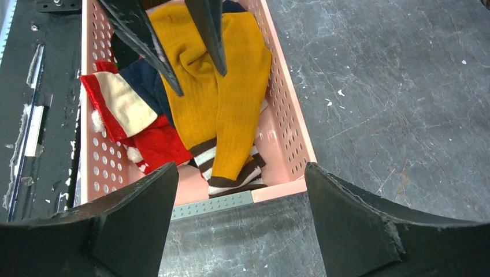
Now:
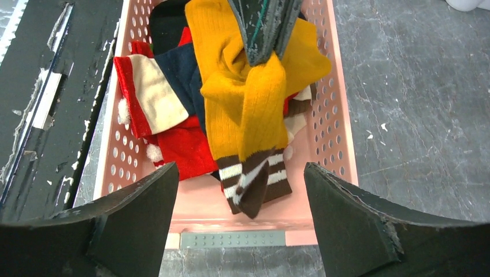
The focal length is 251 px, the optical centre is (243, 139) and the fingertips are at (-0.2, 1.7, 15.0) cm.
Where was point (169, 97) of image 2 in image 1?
[138, 103]
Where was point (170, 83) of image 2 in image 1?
[136, 91]
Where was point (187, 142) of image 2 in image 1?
[161, 139]
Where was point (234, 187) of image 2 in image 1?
[210, 169]
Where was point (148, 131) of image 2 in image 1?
[123, 135]
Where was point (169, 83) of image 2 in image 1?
[135, 92]
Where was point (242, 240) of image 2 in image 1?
[222, 204]
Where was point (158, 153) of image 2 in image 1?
[137, 154]
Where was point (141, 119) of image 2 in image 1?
[115, 125]
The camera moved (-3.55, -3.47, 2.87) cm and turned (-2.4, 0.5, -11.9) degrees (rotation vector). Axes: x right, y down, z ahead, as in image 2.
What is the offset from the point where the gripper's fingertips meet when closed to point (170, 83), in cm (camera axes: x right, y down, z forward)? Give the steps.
In image 1: (136, 91)
Lens distortion: small
Without the rotation = (136, 91) rotated by (2.4, -0.5, 11.9) degrees = (146, 58)
Disparity in y = 58 - 83 = -25 px
Pixels from centre = 58 - 139 = -81 px
Depth = (focal length * move down - pixels from centre * move ahead) / disparity = (251 * (-3.47) - (-81) * 2.87) / (-25) = (-870.97 - (-232.47)) / (-25) = -638.5 / (-25) = 25.5 cm
Right of the camera = (x - centre x) * depth / focal length = (170 - 243) * 25.5 / 251 = -7.4 cm
Down from the camera = (y - centre y) * depth / focal length = (83 - 139) * 25.5 / 251 = -5.7 cm
From the fingertips = (right, down, depth) - fingertips = (-7.4, -5.7, 25.5) - (-0.2, 1.7, 15.0) = (-7.2, -7.4, 10.5) cm
If I closed now, would that point be between the fingertips? no
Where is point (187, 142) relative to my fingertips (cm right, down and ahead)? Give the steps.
In image 1: (161, 139)
Lens distortion: small
Without the rotation = (161, 139) rotated by (2.4, -0.5, 11.9) degrees = (161, 111)
Disparity in y = 111 - 142 = -31 px
Pixels from centre = 111 - 139 = -28 px
Depth = (focal length * move down - pixels from centre * move ahead) / disparity = (251 * (-3.47) - (-28) * 2.87) / (-31) = (-870.97 - (-80.36)) / (-31) = -790.61 / (-31) = 25.5 cm
Right of the camera = (x - centre x) * depth / focal length = (187 - 243) * 25.5 / 251 = -5.7 cm
Down from the camera = (y - centre y) * depth / focal length = (142 - 139) * 25.5 / 251 = 0.3 cm
From the fingertips = (right, down, depth) - fingertips = (-5.7, 0.3, 25.5) - (-0.2, 1.7, 15.0) = (-5.5, -1.4, 10.5) cm
If I closed now, would that point be between the fingertips? no
